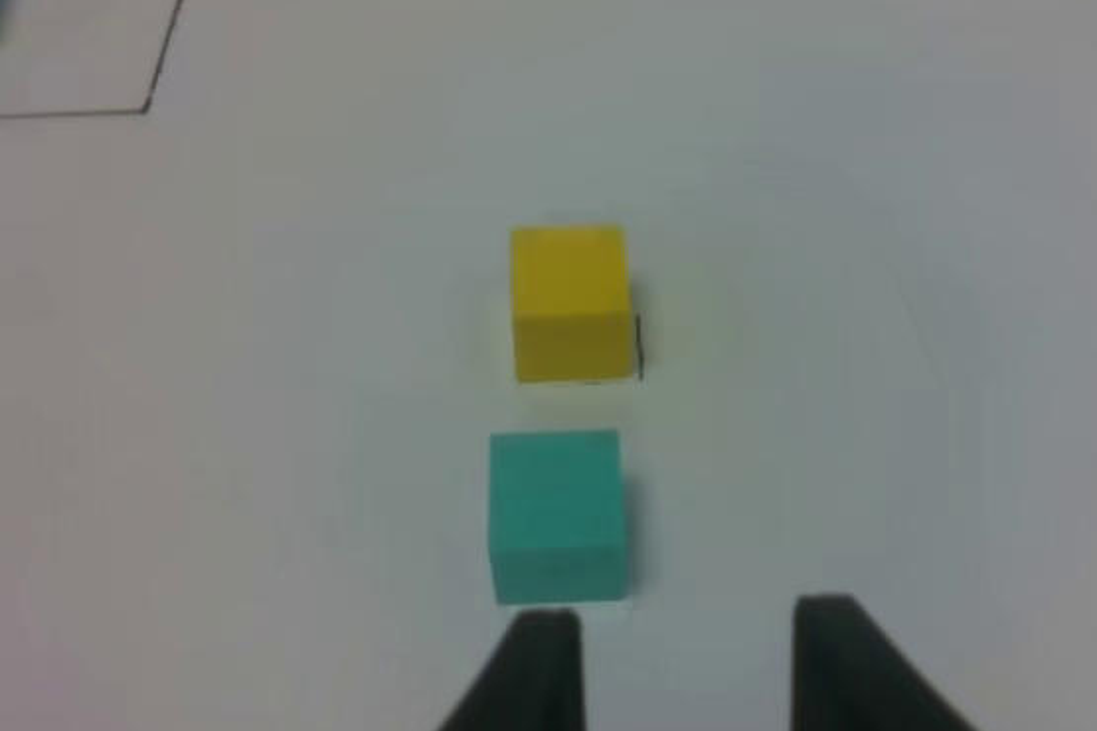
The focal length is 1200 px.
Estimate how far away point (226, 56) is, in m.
0.531
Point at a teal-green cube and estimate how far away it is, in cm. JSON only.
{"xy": [556, 506], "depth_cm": 35.8}
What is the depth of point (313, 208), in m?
0.477
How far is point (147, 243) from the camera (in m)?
0.461
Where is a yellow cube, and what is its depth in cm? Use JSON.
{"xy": [574, 297], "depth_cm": 40.6}
